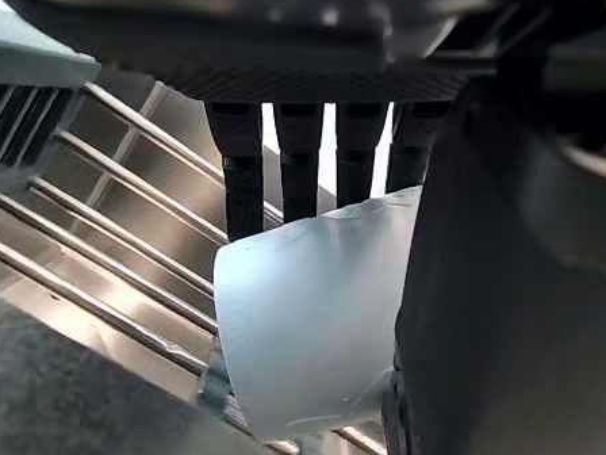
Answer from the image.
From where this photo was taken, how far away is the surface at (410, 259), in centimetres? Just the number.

6.9

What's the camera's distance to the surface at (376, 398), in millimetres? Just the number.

96

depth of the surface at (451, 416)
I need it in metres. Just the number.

0.065

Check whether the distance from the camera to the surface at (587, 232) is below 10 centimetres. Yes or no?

yes

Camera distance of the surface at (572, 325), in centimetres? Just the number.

4.8

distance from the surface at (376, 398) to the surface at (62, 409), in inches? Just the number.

2.5

